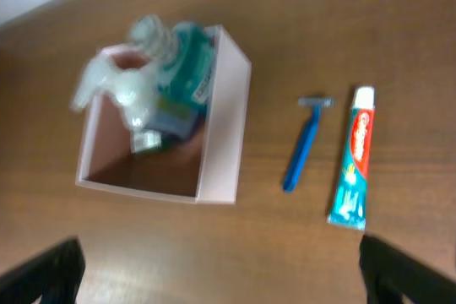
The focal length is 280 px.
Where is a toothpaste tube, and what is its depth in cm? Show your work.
Position in the image: (347, 214)
Endpoints: (345, 227), (373, 94)
Size in pixels = √((373 − 345)² + (227 − 94)²) = 136 px
Real size ≈ 14.2 cm
Distance = focal length × real size / size in pixels = 280 × 14.2 / 136 = 29.2 cm
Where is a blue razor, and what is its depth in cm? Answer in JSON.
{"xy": [319, 102], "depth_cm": 32.3}
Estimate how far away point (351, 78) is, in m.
0.313
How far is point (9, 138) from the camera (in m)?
0.659
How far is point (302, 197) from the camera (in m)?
0.316
